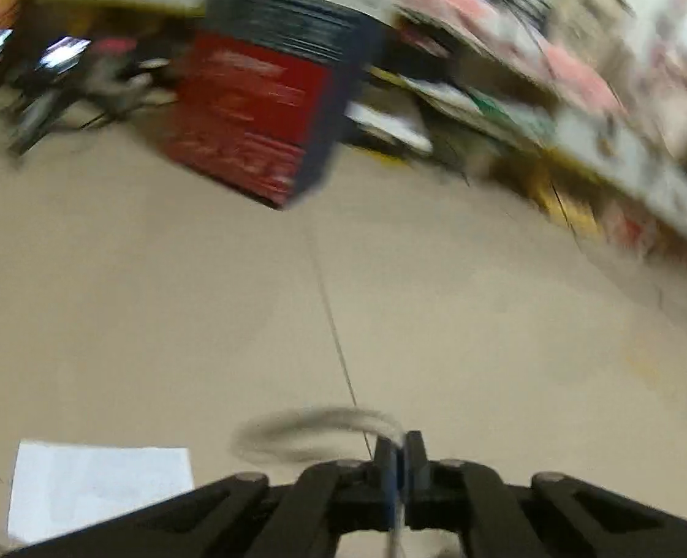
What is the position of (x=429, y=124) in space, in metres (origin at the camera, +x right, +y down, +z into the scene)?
(0.215, -0.411, 1.142)

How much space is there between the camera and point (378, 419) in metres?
0.385

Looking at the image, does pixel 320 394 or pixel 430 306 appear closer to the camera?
pixel 320 394

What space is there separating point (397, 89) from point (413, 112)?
0.253ft

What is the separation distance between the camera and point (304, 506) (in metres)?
0.083

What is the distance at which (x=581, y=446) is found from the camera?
0.447 metres

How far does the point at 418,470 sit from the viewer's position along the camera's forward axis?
0.111 metres

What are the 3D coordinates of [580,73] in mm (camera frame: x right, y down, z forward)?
(631, -597, 1060)

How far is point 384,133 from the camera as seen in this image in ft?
3.461

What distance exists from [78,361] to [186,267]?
0.567ft

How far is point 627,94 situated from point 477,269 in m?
1.150

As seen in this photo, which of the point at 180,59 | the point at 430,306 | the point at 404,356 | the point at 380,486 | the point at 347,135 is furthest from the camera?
the point at 347,135

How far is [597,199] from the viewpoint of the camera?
145.2cm

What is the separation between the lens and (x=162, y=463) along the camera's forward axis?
0.276m

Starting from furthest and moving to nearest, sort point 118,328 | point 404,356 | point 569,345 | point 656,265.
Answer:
point 656,265, point 569,345, point 404,356, point 118,328

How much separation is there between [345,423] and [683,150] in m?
1.447

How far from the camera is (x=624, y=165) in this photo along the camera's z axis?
4.041 feet

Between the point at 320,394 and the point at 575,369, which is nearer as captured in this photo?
the point at 320,394

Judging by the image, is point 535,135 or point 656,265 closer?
point 535,135

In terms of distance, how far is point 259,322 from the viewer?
437 mm

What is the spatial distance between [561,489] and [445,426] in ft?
1.108

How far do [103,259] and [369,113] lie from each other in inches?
31.11

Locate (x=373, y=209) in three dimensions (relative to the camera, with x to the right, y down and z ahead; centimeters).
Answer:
(5.1, -12.2, 79.1)
